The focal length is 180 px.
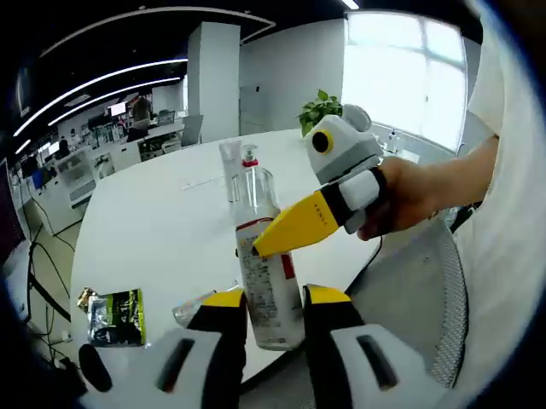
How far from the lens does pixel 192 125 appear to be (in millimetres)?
1874

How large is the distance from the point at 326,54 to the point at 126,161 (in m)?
3.091

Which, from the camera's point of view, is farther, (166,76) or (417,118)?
(166,76)

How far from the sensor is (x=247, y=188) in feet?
0.388

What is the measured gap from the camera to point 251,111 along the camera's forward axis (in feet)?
10.496

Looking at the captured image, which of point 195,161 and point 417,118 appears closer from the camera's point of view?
point 195,161

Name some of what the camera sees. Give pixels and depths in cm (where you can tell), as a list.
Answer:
- round white desk (163, 231): 39.2 cm
- clear bottle (264, 273)
- green packet (118, 313)

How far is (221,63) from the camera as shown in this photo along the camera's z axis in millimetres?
2130

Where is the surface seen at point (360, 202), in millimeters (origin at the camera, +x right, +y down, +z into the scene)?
(57, -2, 112)

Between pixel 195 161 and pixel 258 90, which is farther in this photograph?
pixel 258 90

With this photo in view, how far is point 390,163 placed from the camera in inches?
6.00

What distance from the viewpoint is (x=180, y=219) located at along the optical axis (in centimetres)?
43.6

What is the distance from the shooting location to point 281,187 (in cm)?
60.4

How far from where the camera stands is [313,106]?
105.1 cm

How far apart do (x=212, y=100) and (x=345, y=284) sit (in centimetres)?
303.2

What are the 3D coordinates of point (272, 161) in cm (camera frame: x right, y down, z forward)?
(-1.6, -20.4, 82.2)

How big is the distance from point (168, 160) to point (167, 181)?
0.312 metres

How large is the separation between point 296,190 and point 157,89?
5498 mm
